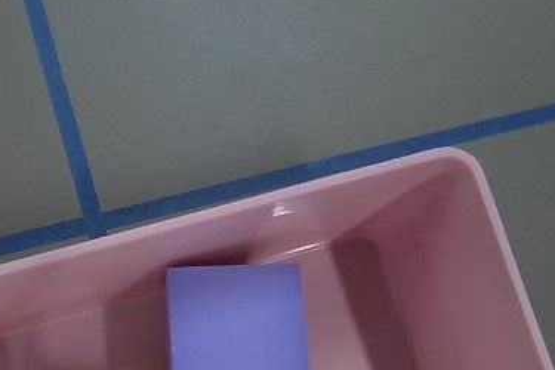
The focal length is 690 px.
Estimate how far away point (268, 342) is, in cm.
30.0
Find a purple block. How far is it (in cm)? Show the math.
Pixel: (237, 315)
Edge pixels: (171, 337), (306, 330)
Size in the image = sqrt((306 - 171)^2 + (337 - 330)^2) = 135 px
Real size: about 5.9 cm
Depth = focal length * real size / size in the image = 690 * 5.9 / 135 = 30.2 cm
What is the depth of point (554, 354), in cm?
38.1
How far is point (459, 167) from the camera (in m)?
0.286
